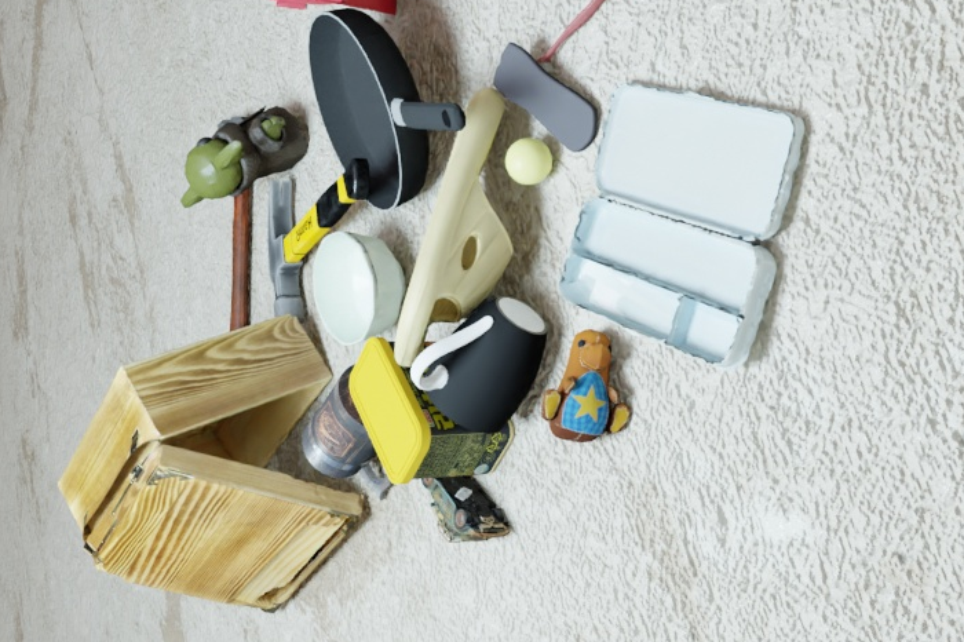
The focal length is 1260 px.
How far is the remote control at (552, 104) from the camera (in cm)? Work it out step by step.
Edge pixels: (499, 61), (595, 138)
Real span across the view ≈ 10.3 cm
Span in the image = √((595 - 499)² + (138 - 61)²) = 123 px
Distance = focal length × real span / span in the image = 1260 × 10.3 / 123 = 105.5 cm
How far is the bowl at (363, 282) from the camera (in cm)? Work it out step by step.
Edge pixels: (353, 232), (353, 347)
Real span across the view ≈ 11.7 cm
Span in the image = 347 - 232 = 115 px
Distance = focal length × real span / span in the image = 1260 × 11.7 / 115 = 128.2 cm
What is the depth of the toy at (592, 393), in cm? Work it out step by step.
Edge pixels: (585, 329), (585, 442)
Real span across the view ≈ 9.1 cm
Span in the image = 442 - 329 = 113 px
Distance = focal length × real span / span in the image = 1260 × 9.1 / 113 = 101.5 cm
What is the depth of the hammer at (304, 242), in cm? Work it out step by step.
Edge pixels: (291, 176), (291, 316)
Real span across the view ≈ 15.2 cm
Span in the image = 316 - 176 = 140 px
Distance = focal length × real span / span in the image = 1260 × 15.2 / 140 = 136.8 cm
